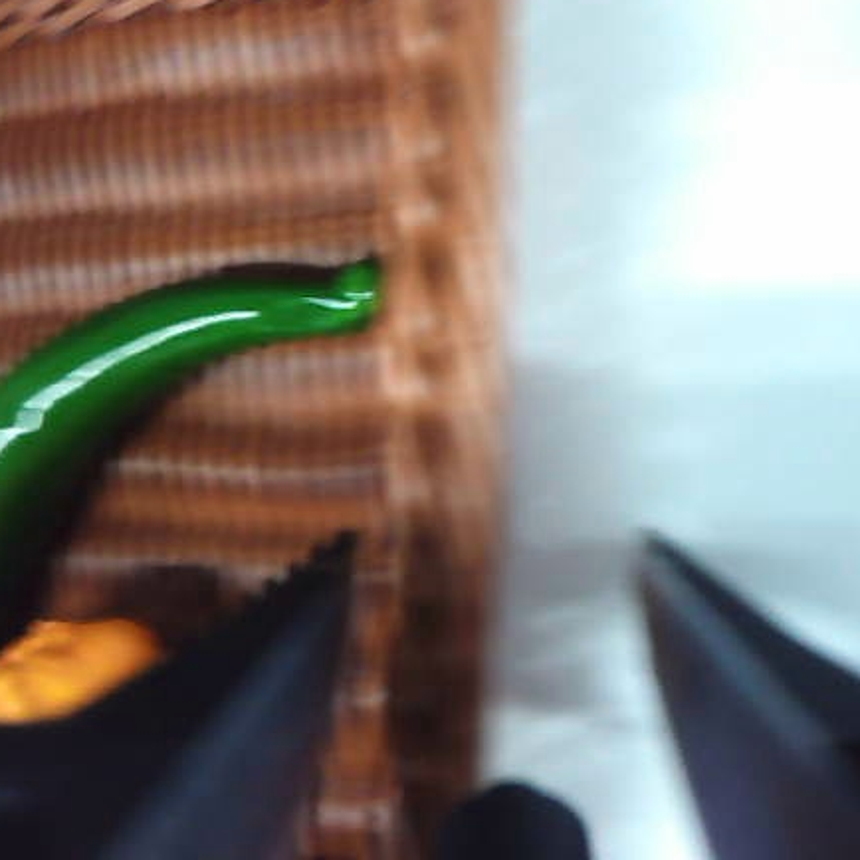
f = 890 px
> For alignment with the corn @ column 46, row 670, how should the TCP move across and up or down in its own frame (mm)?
left 81 mm, then down 33 mm
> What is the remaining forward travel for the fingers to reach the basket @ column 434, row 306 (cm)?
about 1.5 cm
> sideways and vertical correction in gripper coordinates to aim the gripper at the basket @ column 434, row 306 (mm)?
left 10 mm, then up 37 mm
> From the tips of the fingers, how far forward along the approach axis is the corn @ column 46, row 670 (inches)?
about 1.0 in
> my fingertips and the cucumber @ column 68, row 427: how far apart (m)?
about 0.098 m
